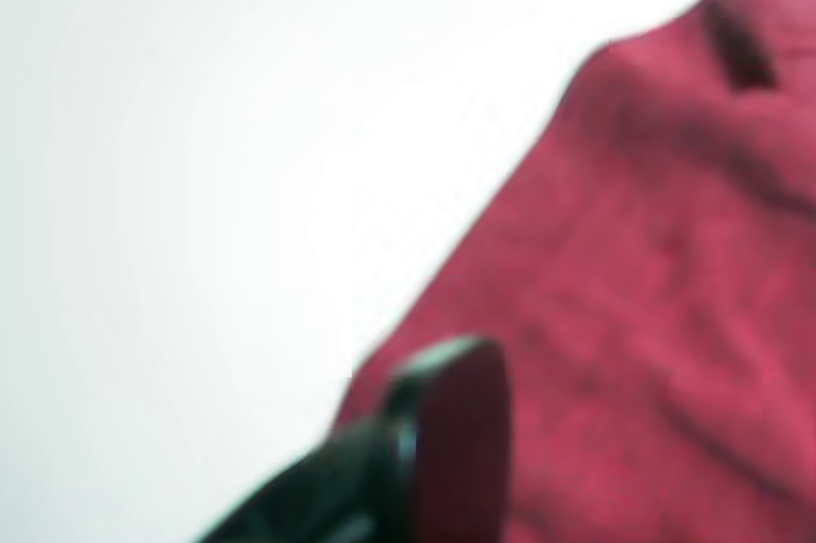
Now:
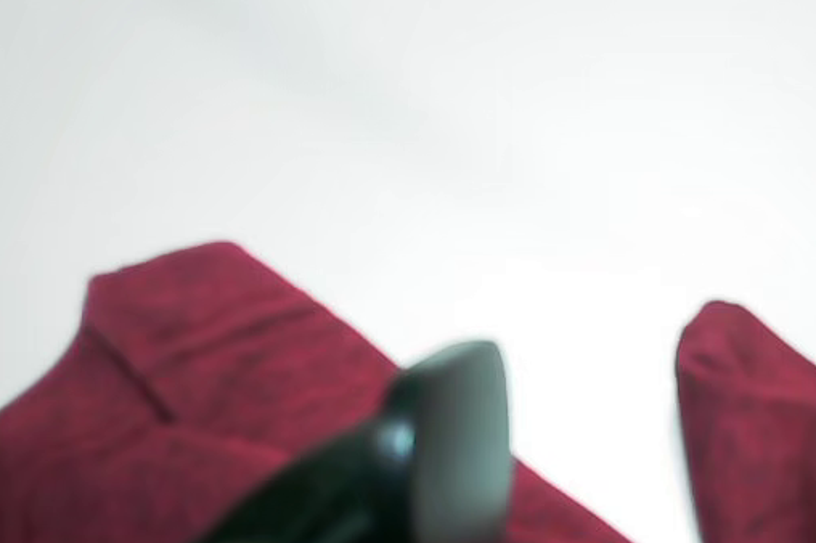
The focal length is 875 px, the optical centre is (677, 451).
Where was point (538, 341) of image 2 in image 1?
out of view
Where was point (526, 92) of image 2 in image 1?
out of view
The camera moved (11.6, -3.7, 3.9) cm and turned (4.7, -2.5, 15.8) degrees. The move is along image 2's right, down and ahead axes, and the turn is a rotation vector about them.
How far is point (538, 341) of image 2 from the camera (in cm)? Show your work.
Same point in image 1: out of view, so can't triangulate
Estimated depth: about 16.6 cm
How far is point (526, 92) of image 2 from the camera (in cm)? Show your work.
Same point in image 1: out of view, so can't triangulate
Estimated depth: about 18.8 cm
